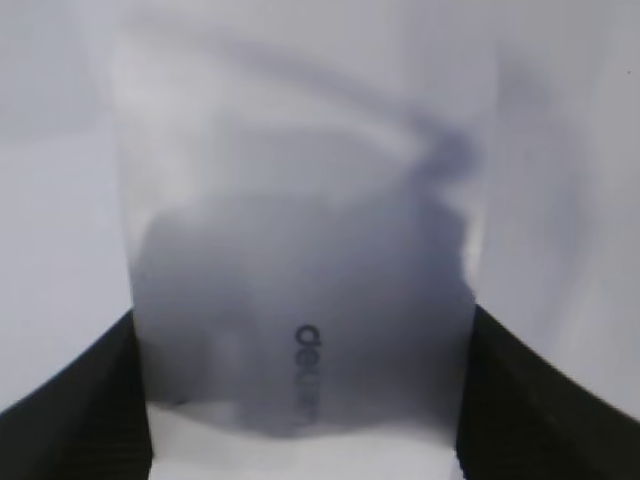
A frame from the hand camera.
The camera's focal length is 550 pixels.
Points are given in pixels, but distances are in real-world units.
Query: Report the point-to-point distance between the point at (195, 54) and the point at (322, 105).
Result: ~0.8 in
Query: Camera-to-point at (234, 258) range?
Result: ~3.7 in
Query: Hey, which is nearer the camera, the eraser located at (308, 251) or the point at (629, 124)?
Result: the eraser located at (308, 251)
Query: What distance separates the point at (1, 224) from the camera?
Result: ~10.4 in
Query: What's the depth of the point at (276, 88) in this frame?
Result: ~3.3 in
